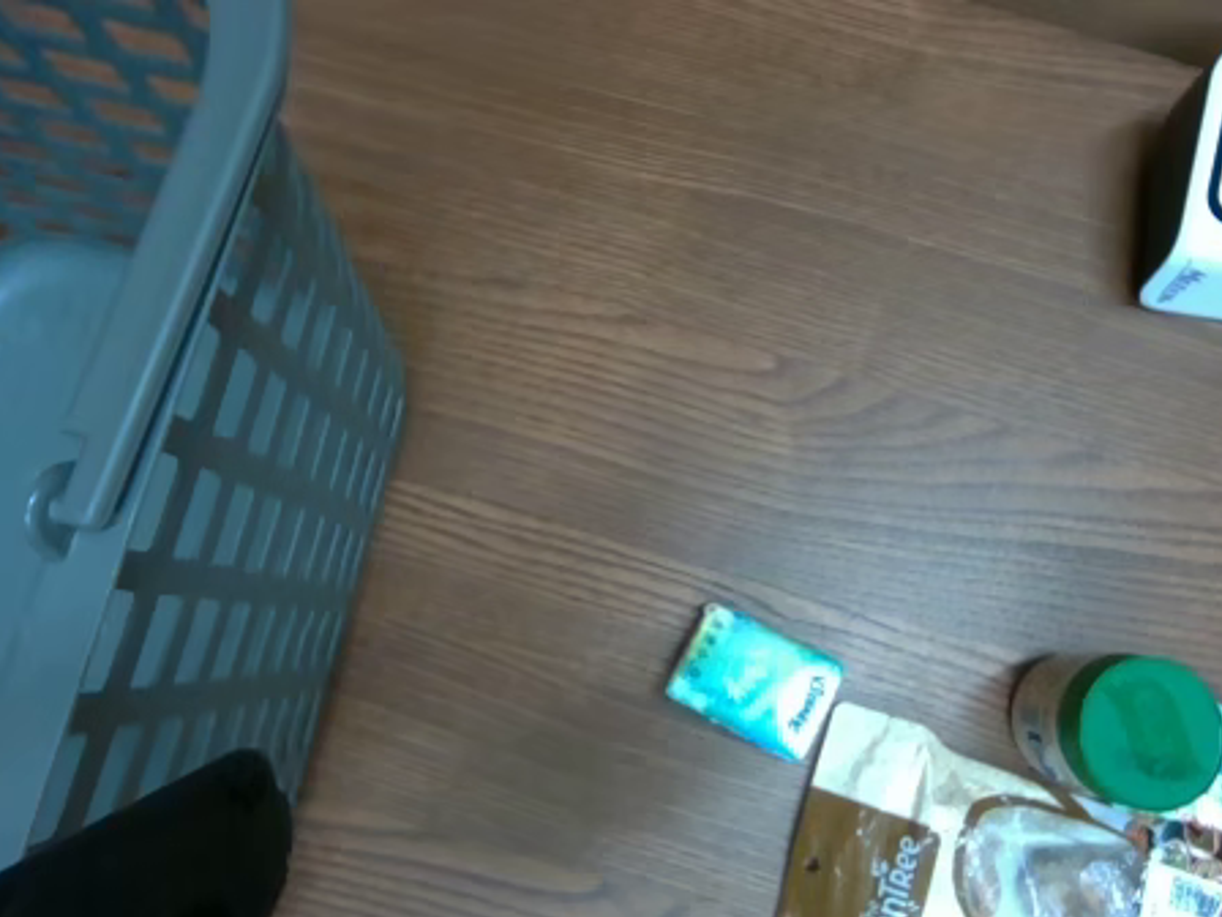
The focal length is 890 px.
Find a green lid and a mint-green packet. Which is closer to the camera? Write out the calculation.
Green lid: pixel (1144, 724), depth ≈ 37.7 cm
Mint-green packet: pixel (754, 680), depth ≈ 42.4 cm
Compare the depths: 37.7 < 42.4
Closer to the camera: green lid
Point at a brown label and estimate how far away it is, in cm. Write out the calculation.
Location: (863, 855)
Opposite edges: (793, 863), (922, 899)
Apparent size = sqrt((922 - 793)^2 + (899 - 863)^2) = 134 px
Actual size ≈ 6.2 cm
Distance from the camera = focal length * actual size / apparent size = 890 * 6.2 / 134 = 41.2 cm
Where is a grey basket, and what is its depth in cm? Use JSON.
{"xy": [137, 394], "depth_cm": 18.4}
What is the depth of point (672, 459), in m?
0.473
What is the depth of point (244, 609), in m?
0.294
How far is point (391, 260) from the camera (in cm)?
48.6
